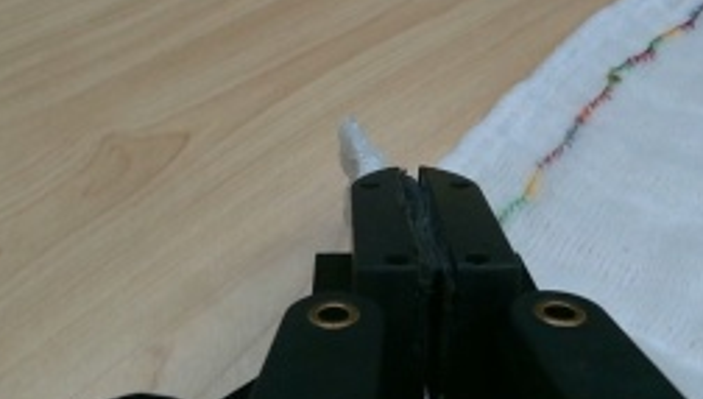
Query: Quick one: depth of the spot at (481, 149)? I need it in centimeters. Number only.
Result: 20.0
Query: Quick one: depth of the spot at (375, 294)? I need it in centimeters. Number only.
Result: 8.1
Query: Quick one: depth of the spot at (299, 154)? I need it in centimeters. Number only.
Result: 19.9
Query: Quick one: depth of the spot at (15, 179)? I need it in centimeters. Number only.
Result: 19.2
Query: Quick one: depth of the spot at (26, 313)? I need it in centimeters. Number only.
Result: 16.3
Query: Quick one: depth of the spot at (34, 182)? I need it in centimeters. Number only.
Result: 19.2
